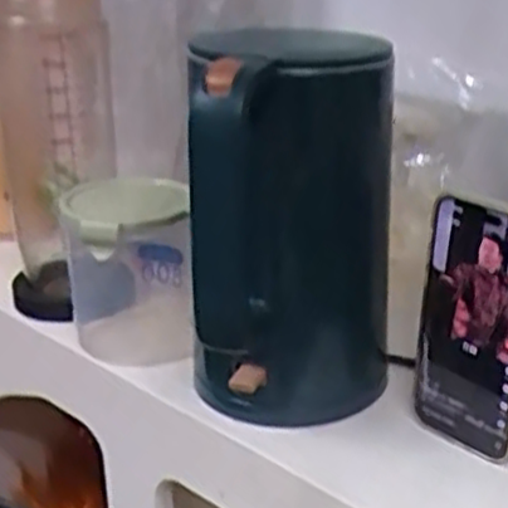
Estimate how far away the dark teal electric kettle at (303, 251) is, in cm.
54.4
